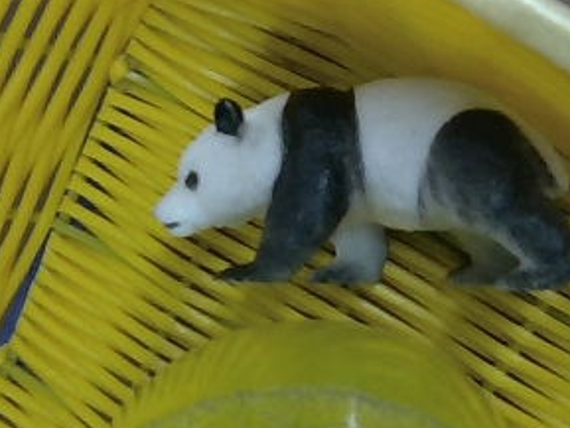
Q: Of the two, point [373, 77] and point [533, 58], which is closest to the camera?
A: Point [533, 58]
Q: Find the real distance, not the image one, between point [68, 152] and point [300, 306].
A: 7.0 cm
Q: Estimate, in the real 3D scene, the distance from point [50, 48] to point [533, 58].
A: 11.8 cm
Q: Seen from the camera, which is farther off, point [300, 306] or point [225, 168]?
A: Point [300, 306]
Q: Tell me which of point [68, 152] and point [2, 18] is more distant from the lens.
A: Point [68, 152]
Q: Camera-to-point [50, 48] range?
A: 21.5 cm
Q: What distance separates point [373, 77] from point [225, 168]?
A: 4.4 cm
